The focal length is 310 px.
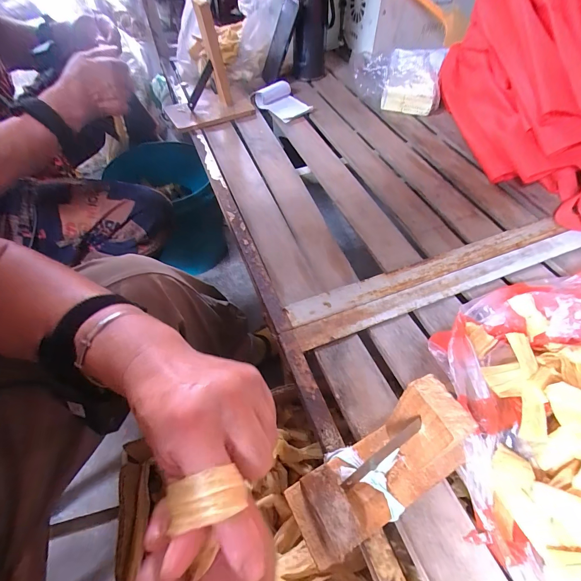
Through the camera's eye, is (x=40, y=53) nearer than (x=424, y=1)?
Yes

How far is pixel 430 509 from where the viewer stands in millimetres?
269

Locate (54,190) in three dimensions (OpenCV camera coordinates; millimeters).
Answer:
(-408, -173, 532)

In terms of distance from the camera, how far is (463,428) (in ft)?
0.634

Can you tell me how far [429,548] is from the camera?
25.2cm

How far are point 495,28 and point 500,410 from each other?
64.5 cm

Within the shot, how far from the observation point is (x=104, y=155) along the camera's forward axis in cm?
101.2

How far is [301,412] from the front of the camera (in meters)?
0.461

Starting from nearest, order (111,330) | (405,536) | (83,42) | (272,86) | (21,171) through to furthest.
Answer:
(111,330) < (405,536) < (21,171) < (83,42) < (272,86)

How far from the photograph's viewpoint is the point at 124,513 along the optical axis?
0.351 meters

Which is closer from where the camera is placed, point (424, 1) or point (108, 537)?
point (108, 537)

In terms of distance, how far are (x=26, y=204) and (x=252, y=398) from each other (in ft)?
1.891

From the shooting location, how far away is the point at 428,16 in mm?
760

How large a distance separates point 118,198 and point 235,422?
20.56 inches

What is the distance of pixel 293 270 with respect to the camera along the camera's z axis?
443mm

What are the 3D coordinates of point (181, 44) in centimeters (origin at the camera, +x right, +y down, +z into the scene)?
(-26.3, -59.2, 74.3)

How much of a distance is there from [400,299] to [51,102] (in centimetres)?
54.8

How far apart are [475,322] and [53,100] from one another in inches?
24.69

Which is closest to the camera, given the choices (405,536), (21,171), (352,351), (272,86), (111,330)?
(111,330)

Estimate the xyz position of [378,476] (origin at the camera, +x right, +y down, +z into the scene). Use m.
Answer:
(0.073, 0.156, 0.259)

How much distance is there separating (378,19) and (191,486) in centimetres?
100.0

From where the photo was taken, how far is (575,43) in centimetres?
46.3

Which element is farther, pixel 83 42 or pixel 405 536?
pixel 83 42
